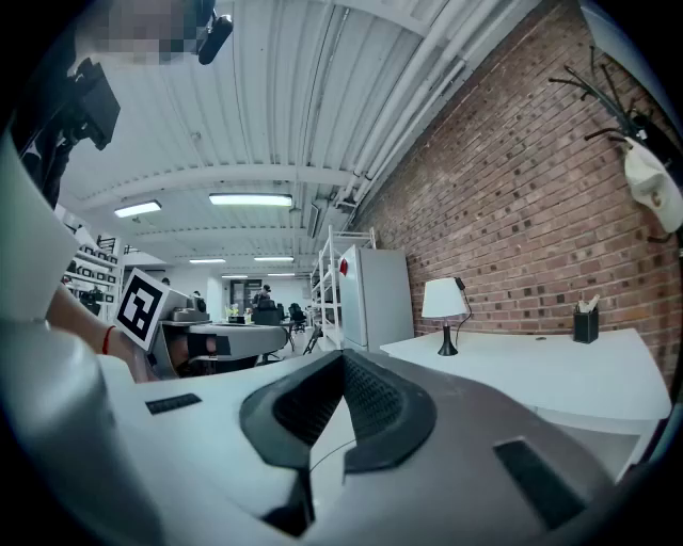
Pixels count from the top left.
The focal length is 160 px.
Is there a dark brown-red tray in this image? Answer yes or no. no
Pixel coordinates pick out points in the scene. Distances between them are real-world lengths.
How far off is point (342, 261) from point (304, 140)? Roughly is fine. 1.5 m
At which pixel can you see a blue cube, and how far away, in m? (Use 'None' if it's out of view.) None
Give the depth of point (409, 138) relative to the camera. Roughly is fine. 1.3 m
When you look at this picture and think about how far things are from the camera, which would you say is nearer, the lamp at pixel (445, 310) or point (311, 181)? (Use 'None' if it's out of view.) the lamp at pixel (445, 310)
